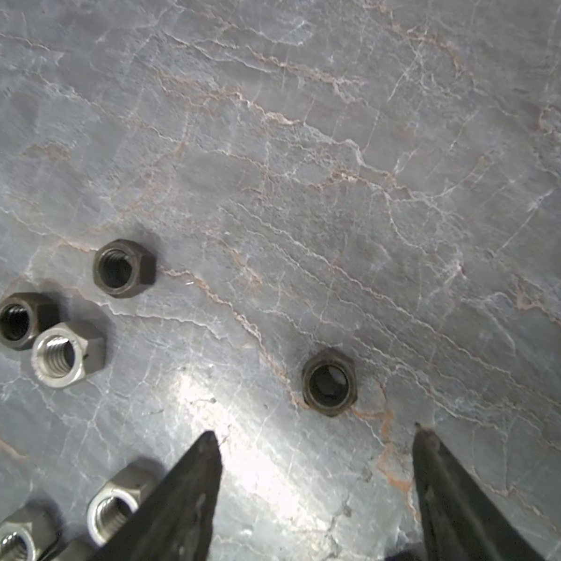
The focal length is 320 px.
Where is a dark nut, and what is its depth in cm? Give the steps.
Position in the image: (329, 375)
Edge pixels: (303, 383), (356, 381)
Size in the image = sqrt((356 - 303)^2 + (383 - 381)^2) = 53 px
Physical size: about 2.0 cm
Distance = focal length * physical size / size in the image = 320 * 2.0 / 53 = 12.1 cm
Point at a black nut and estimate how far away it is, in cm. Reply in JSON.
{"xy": [124, 269], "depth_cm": 13.6}
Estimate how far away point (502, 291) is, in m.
0.123
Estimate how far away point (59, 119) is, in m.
0.147
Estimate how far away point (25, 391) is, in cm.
14.4
